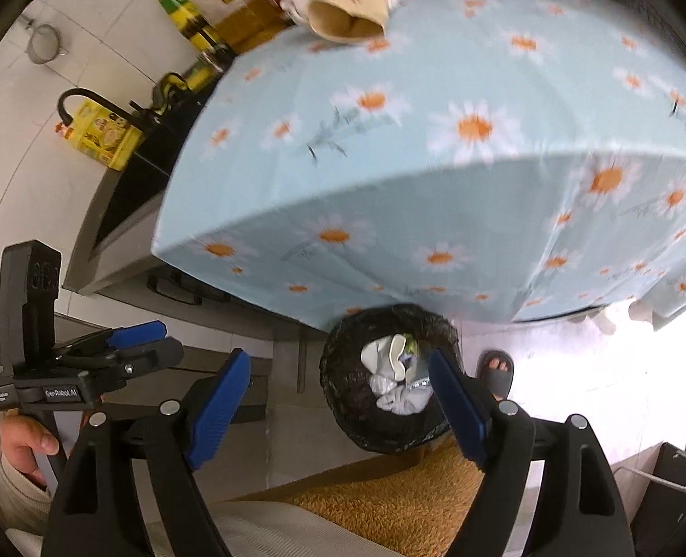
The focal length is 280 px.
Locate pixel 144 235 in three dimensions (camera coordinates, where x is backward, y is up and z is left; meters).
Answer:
(-0.266, 0.052, 0.237)

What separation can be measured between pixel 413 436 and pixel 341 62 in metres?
0.507

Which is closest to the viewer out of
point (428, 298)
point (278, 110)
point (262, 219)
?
point (262, 219)

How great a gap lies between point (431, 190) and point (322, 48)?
0.240 metres

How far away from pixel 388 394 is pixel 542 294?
0.323 m

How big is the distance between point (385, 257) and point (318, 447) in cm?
99.6

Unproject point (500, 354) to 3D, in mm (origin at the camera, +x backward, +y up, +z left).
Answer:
(-780, -248, -520)

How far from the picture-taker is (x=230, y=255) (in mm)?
242

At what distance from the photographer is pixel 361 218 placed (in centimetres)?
18.0

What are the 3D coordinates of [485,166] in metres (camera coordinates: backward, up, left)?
(-0.121, 0.058, -0.074)

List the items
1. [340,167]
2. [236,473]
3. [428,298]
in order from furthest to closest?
1. [236,473]
2. [428,298]
3. [340,167]

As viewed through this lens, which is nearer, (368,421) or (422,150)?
(422,150)

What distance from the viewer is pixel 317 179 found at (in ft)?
0.520

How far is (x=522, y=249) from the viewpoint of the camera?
205 millimetres

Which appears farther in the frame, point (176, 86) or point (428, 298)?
point (176, 86)

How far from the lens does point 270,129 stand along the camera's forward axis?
8.01 inches

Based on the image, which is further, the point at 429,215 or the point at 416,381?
the point at 416,381

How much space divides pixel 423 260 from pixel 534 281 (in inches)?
6.23

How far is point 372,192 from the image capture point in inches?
5.97

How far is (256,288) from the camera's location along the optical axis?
1.096 feet

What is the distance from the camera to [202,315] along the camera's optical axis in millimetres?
818

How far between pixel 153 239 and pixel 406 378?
0.451m

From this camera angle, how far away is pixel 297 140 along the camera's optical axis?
0.180 m
